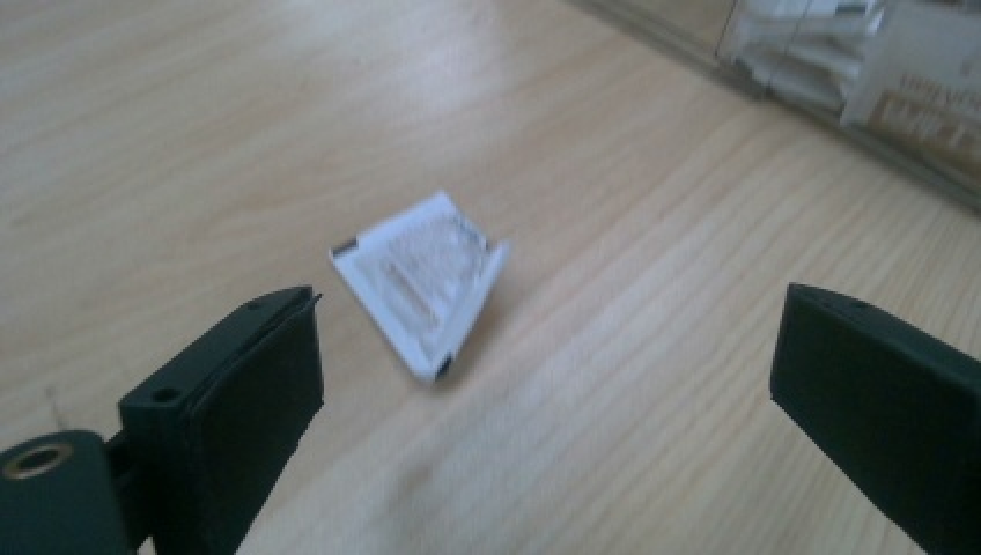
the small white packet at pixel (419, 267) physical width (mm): 47
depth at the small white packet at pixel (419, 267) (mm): 172
